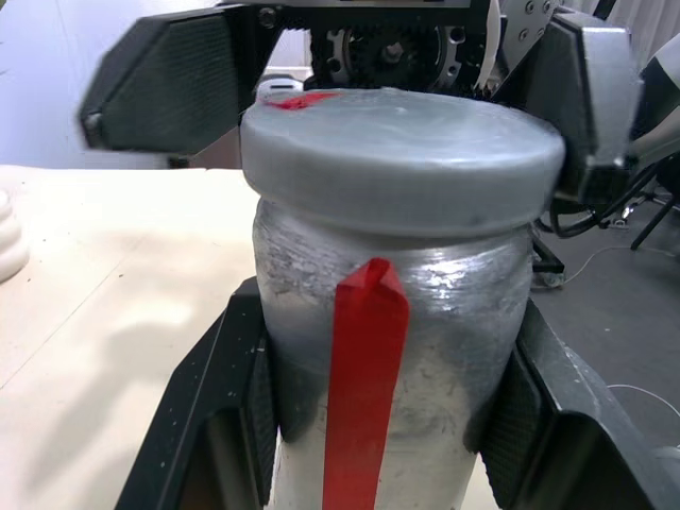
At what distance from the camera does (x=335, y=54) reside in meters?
0.120

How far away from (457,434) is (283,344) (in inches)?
1.25

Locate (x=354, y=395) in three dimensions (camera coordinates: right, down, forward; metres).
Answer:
(0.002, 0.020, 0.061)

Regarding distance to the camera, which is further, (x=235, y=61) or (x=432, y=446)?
(x=235, y=61)

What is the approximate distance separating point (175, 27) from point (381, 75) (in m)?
0.066

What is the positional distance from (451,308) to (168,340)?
0.323 metres

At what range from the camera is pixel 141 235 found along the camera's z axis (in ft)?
1.660

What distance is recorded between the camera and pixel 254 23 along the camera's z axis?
0.101m

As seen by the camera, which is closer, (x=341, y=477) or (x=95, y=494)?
(x=341, y=477)

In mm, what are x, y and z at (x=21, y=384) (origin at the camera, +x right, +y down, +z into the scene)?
(-223, 91, 291)

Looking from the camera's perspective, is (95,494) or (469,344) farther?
(95,494)

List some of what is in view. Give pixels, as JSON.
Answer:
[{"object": "grey lid", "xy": [404, 159]}]

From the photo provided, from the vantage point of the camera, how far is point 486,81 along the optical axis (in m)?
0.123

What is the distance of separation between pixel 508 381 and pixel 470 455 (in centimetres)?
1.7

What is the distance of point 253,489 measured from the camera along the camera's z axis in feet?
0.213

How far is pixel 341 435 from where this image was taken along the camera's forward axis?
6.4cm

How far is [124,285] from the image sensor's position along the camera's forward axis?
407 millimetres

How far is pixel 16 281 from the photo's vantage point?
410 millimetres
